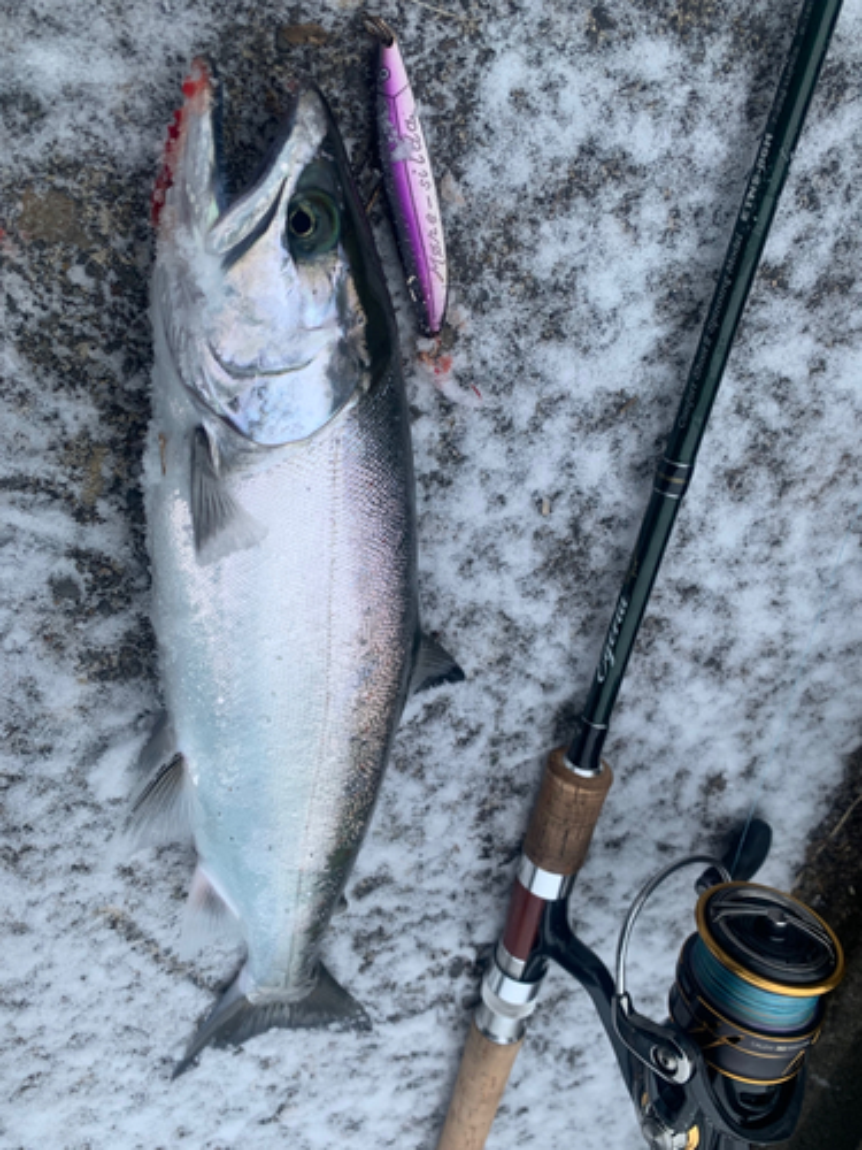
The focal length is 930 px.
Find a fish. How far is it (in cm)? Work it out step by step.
Location: (272, 548)
Endpoints: (279, 1024), (293, 86)
Size in the image = √((293 − 279)² + (1024 − 86)²) = 938 px
True size ≈ 29.7 cm
Distance = focal length × true size / size in the image = 930 × 29.7 / 938 = 29.4 cm
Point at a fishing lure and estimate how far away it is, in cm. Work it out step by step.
Location: (410, 182)
Endpoints: (378, 17), (435, 334)
Size in the image = √((435 − 378)² + (334 − 17)²) = 322 px
True size ≈ 10.7 cm
Distance = focal length × true size / size in the image = 930 × 10.7 / 322 = 30.9 cm
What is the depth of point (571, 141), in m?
0.34
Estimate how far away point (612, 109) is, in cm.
34.2
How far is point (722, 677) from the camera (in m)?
0.44
